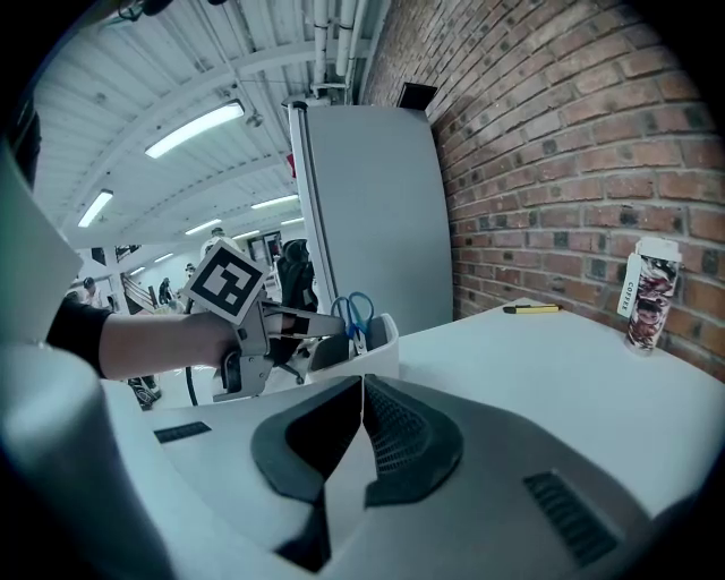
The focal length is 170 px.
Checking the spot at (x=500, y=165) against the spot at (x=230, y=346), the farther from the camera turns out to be the spot at (x=500, y=165).
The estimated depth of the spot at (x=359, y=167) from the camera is 51 centimeters.
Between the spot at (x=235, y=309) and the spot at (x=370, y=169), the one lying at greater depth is the spot at (x=370, y=169).
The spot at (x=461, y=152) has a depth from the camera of 49 centimeters.
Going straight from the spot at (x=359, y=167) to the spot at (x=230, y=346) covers 61 centimeters.
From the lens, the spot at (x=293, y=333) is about 20 centimeters away.
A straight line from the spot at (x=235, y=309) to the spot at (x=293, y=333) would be 8 centimeters long.
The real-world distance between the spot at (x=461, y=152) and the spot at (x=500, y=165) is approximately 19 centimeters.
